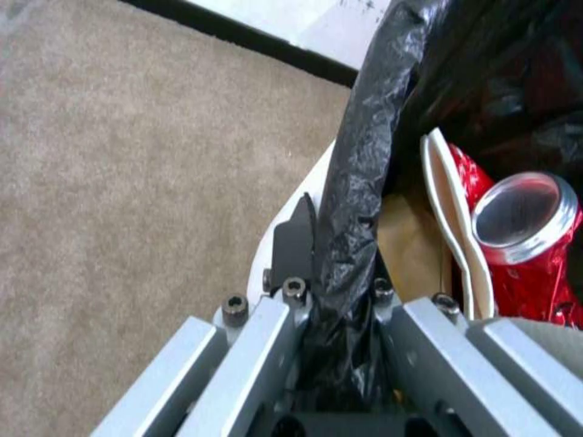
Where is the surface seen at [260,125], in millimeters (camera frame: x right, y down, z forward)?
(-73, -172, 737)

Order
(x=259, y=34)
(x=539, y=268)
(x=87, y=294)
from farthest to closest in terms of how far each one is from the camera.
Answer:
1. (x=259, y=34)
2. (x=87, y=294)
3. (x=539, y=268)

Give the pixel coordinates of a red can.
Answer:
(529,244)

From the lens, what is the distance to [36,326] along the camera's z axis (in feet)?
1.338

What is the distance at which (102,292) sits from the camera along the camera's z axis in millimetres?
455

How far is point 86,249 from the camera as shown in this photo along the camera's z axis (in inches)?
18.68

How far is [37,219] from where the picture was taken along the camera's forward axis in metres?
0.469

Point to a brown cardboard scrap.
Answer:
(412, 244)

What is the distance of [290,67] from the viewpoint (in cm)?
89.3

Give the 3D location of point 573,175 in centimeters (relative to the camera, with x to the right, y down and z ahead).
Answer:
(16.6, -1.9, 17.1)

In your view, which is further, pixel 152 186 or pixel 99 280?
pixel 152 186

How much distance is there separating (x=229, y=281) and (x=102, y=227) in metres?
0.225

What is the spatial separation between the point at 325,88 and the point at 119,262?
0.673m

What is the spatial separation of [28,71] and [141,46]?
22.9 cm

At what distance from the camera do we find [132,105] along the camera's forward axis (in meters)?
0.633

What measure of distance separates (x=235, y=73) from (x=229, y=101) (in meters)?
0.095

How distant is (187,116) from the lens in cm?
67.3

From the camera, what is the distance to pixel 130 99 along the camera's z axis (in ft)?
2.093

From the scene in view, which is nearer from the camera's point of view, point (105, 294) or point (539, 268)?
point (539, 268)
